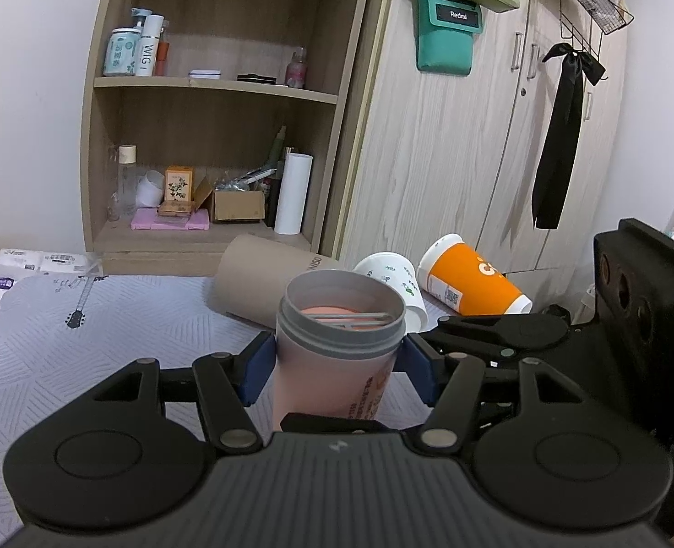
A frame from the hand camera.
What's the camera's distance to the spot at pixel <562, 88>? A rough figure will do. Around 0.59m
What's the camera's distance to the spot at pixel <253, 184>? A rough figure will do. Around 0.80m
What's the camera's distance to the spot at pixel <107, 159>? A rough figure will do. Around 0.57m
What's the camera's distance to the spot at pixel <483, 317>? A rough figure will do. Around 0.20m
What's the camera's distance to the spot at pixel <367, 358>? A rough figure will do. Around 0.13m
What's the camera's distance to the spot at pixel <597, 223>? A rough figure will do. Around 1.08m
Find the distance between the spot at pixel <253, 184> and the spot at pixel <246, 229>. A rough figure will do. Around 0.13m
Estimate how far from the lens the spot at pixel <246, 229> is. A rough figure will do. Around 0.74m
